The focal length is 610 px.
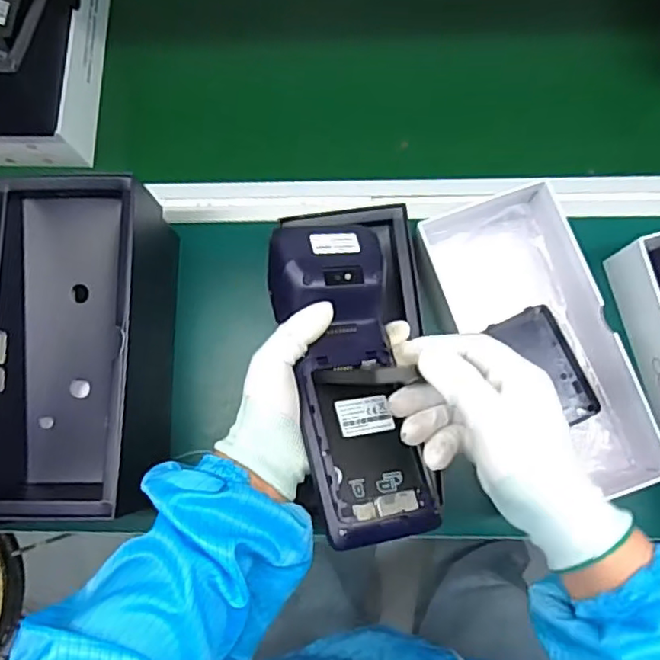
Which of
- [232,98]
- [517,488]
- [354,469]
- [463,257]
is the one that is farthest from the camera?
[232,98]

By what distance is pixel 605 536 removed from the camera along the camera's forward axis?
31.4cm

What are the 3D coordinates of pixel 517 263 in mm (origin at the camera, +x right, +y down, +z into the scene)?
(175, -62, 578)

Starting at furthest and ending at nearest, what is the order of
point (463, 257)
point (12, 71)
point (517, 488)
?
point (463, 257), point (12, 71), point (517, 488)

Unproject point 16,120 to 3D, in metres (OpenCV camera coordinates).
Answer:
(-0.269, -0.180, 0.520)

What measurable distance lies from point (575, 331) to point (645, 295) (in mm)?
65

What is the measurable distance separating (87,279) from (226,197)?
7.14 inches

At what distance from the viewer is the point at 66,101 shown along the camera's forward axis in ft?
1.83

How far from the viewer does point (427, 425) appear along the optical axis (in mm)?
375

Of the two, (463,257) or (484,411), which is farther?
(463,257)

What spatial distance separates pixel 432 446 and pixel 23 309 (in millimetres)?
333

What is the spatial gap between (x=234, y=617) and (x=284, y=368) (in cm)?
15.8

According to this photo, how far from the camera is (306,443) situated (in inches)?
15.99

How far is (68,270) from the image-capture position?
48.6 cm

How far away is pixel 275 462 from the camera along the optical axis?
40.3cm

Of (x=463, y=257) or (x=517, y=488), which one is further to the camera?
(x=463, y=257)

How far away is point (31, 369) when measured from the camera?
1.575 feet

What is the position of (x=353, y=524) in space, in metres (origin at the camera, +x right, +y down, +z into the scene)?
(0.015, 0.123, 0.384)

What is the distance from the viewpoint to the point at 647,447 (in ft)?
1.68

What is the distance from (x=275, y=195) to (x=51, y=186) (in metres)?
0.23

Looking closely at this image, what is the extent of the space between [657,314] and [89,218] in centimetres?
46.7

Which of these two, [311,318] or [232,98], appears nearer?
[311,318]

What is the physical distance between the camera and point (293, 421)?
1.338 ft
